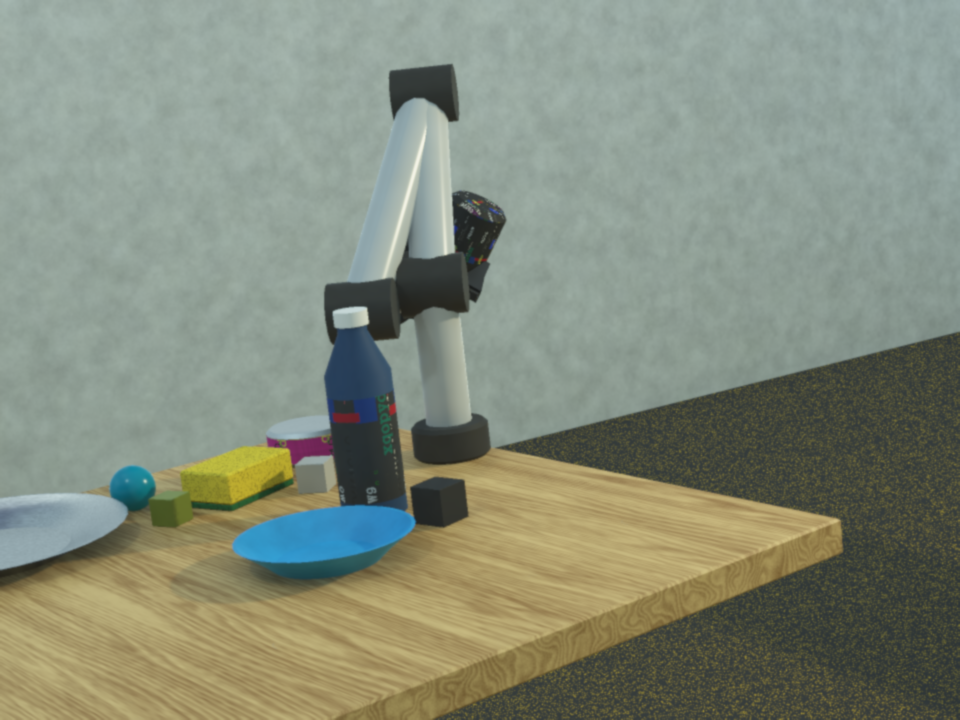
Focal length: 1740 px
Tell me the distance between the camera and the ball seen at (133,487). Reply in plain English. Estimated at 1.63 m.
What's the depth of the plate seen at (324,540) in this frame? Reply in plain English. Estimated at 1.47 m.
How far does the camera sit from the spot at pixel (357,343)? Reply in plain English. The depth is 1.52 m.
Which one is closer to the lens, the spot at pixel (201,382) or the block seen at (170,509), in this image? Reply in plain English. The block seen at (170,509), by the look of it.
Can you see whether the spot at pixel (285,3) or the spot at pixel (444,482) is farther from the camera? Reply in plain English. I think the spot at pixel (285,3).
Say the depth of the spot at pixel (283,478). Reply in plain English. Its depth is about 1.67 m.
